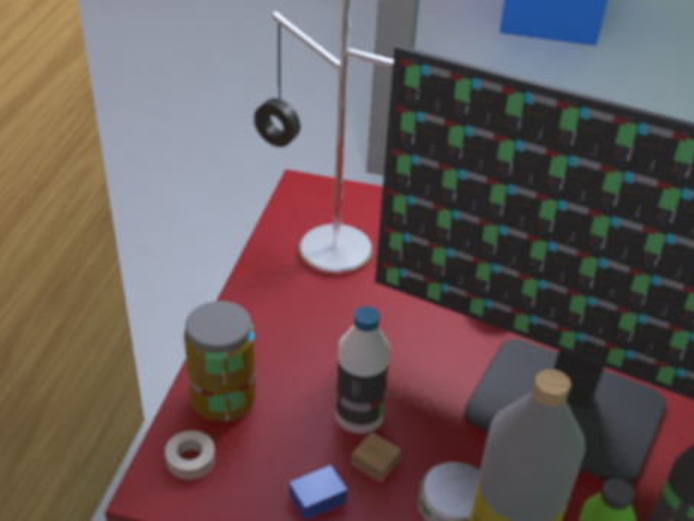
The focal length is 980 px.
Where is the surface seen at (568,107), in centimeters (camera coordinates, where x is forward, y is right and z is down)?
(101.7, 22.0, -15.2)

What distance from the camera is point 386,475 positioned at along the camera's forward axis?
1173mm

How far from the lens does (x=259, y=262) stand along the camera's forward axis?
146.2cm

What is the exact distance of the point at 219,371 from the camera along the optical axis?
1.159 metres

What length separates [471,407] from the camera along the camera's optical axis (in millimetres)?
1251

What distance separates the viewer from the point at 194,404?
122.2 centimetres

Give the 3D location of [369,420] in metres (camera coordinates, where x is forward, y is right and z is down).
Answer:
(1.211, 0.028, 0.199)

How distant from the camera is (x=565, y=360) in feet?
4.028

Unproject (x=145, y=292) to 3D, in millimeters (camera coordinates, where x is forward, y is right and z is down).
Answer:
(2559, -536, 85)

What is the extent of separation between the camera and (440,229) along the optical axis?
1186 millimetres

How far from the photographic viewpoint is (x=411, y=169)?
1153mm

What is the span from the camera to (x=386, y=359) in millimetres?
1154
